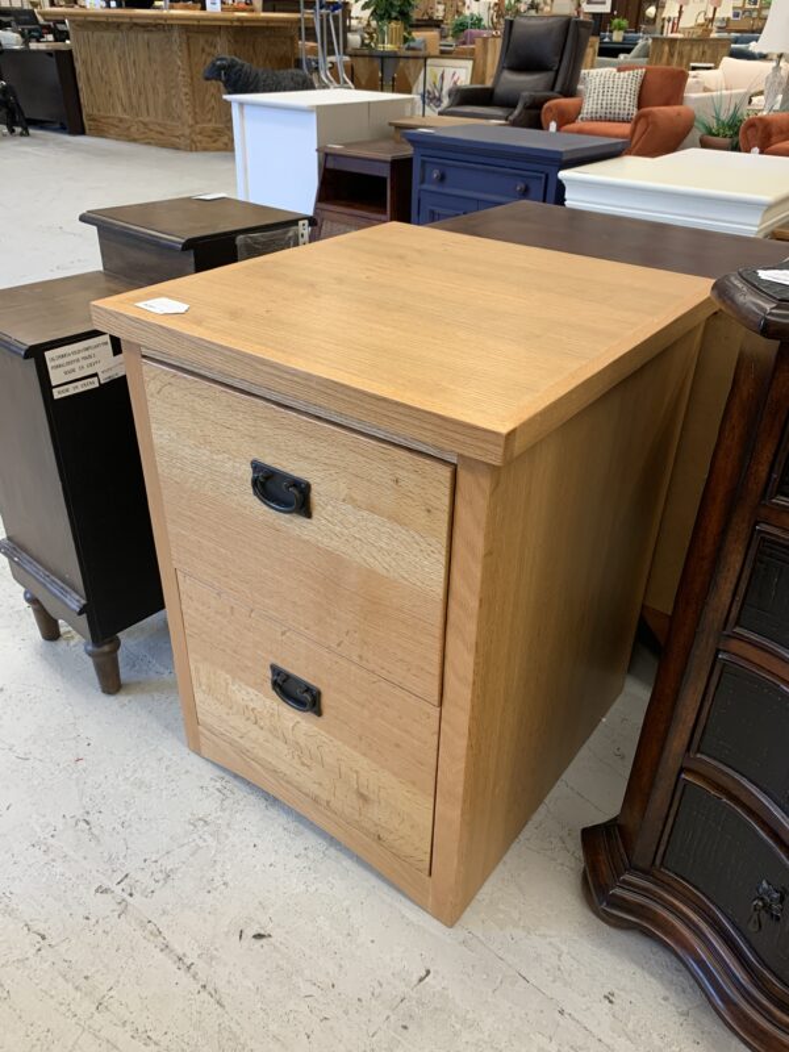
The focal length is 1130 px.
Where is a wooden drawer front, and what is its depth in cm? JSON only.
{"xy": [324, 552], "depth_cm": 143.6}
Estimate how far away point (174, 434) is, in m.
1.536
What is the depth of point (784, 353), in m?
1.228
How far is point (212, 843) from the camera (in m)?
1.780
